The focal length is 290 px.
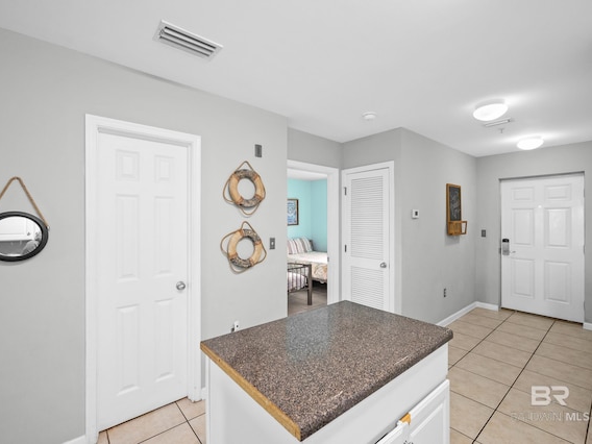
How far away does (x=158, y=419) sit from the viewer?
2067 mm

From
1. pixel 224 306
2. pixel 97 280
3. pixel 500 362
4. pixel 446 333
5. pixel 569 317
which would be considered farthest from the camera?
pixel 569 317

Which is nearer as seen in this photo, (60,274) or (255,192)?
(60,274)

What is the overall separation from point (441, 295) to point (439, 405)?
114 inches

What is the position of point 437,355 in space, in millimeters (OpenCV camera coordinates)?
(672, 641, 1414)

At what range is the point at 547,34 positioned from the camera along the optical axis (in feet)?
5.57

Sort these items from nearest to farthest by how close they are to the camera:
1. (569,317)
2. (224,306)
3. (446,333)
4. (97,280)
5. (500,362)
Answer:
(446,333) < (97,280) < (224,306) < (500,362) < (569,317)

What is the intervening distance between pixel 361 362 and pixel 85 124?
206 cm

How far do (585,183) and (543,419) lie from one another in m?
3.30

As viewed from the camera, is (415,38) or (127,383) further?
(127,383)

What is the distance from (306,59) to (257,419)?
6.53ft

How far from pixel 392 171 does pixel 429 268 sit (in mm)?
1373

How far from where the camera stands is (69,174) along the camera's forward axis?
68.0 inches

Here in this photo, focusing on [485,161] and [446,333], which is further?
[485,161]

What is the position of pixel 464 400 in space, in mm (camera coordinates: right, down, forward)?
(1360, 1451, 2406)

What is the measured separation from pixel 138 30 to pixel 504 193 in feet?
17.1

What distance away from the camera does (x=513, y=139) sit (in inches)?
151

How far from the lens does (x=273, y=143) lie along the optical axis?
276 centimetres

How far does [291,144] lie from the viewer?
3285 mm

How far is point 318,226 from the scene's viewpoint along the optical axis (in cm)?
752

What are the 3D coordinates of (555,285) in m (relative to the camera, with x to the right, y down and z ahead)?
(3.69, 0.90, 4.29)

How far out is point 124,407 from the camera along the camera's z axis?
2012 mm

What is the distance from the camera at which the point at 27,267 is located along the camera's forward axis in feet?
5.25
